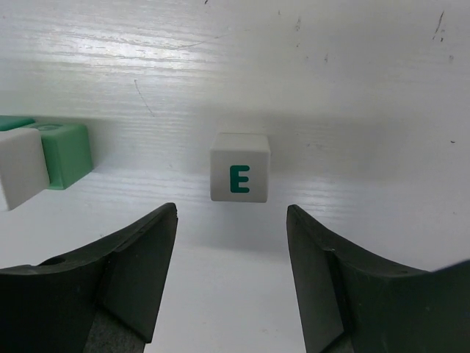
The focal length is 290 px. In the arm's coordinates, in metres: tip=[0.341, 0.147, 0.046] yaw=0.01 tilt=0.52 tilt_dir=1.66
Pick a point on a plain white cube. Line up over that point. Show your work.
Plain white cube: at (22, 173)
Spot straight below the gripper: (234, 187)
Error right in the image ≈ -0.092 m
Error up in the image ≈ 0.026 m
Image right, in the arm's axes = (cos(yaw), sin(yaw)) = (cos(0.01), sin(0.01)) = (1.000, 0.010)
Image up, in the arm's axes = (-sin(yaw), cos(yaw)) = (-0.010, 1.000)
Move = error right × image right + error up × image up = -0.092 × (1.000, 0.010) + 0.026 × (-0.010, 1.000) = (-0.092, 0.025) m
Goal = tip + move = (0.341, 0.147) + (-0.092, 0.025) = (0.249, 0.172) m
Length of the move = √((-0.092)² + 0.025²) = 0.095 m
Already lined up (within 0.02 m)? 0.095 ≥ 0.02, so no
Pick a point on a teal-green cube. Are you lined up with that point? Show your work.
Teal-green cube: at (66, 154)
Spot straight below the gripper: (234, 187)
Error right in the image ≈ -0.087 m
Error up in the image ≈ 0.027 m
Image right, in the arm's axes = (cos(yaw), sin(yaw)) = (cos(0.01), sin(0.01)) = (1.000, 0.010)
Image up, in the arm's axes = (-sin(yaw), cos(yaw)) = (-0.010, 1.000)
Move = error right × image right + error up × image up = -0.087 × (1.000, 0.010) + 0.027 × (-0.010, 1.000) = (-0.087, 0.026) m
Goal = tip + move = (0.341, 0.147) + (-0.087, 0.026) = (0.254, 0.173) m
Length of the move = √((-0.087)² + 0.026²) = 0.091 m
Lined up (within 0.02 m)? 0.091 ≥ 0.02, so no
